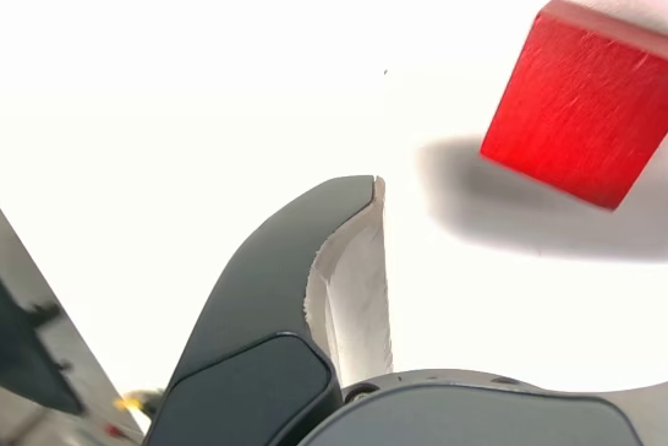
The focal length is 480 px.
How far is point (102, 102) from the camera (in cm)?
24.9
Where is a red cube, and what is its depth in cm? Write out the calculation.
Pixel: (592, 103)
Opposite edges: (513, 70), (665, 135)
Size in pixels = sqrt((665 - 513)^2 + (135 - 70)^2) = 165 px
Actual size ≈ 4.2 cm
Depth = focal length * actual size / size in pixels = 480 * 4.2 / 165 = 12.2 cm
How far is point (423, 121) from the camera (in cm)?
18.5
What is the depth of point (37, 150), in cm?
29.1
